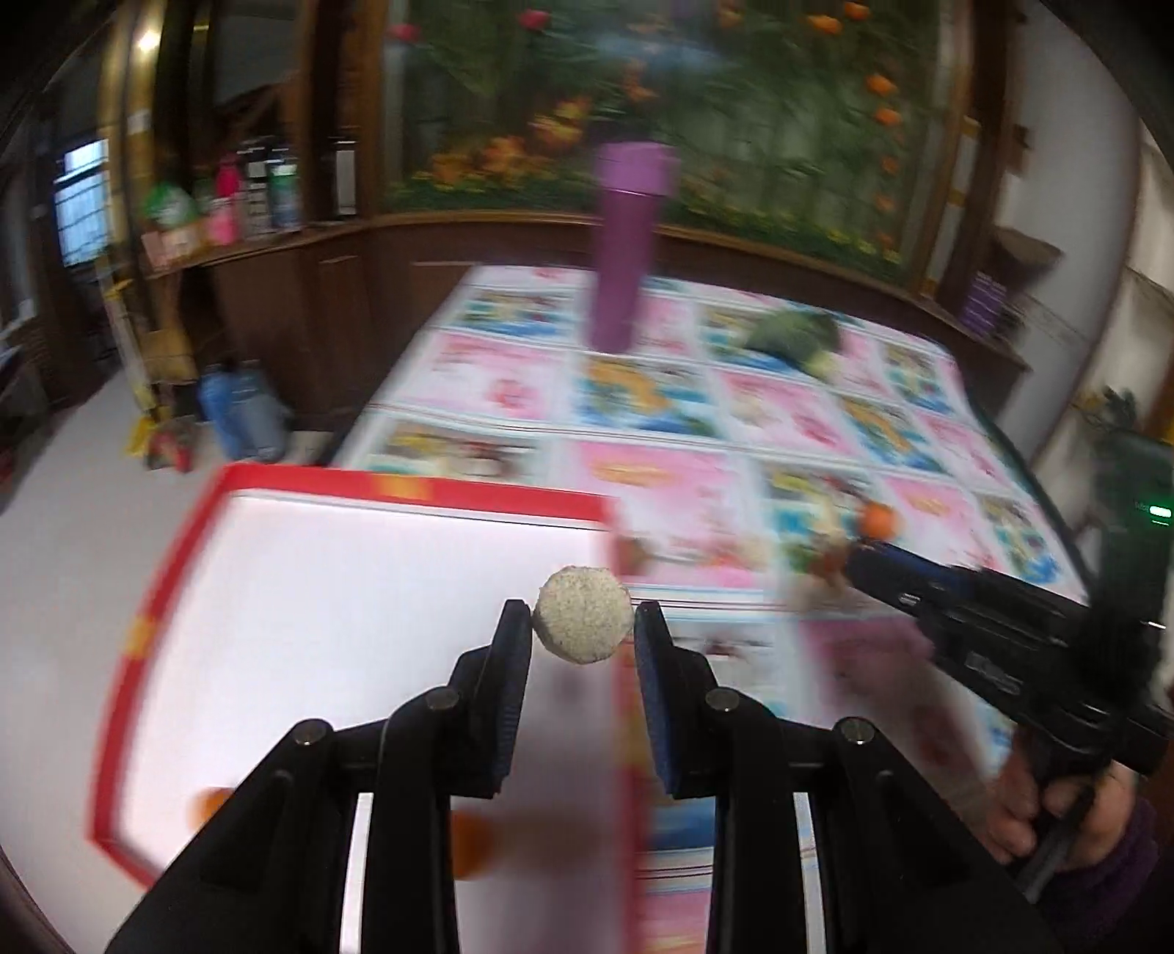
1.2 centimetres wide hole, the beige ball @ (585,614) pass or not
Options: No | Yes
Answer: No
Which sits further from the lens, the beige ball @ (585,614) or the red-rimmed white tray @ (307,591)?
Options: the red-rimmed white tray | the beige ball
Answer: the red-rimmed white tray
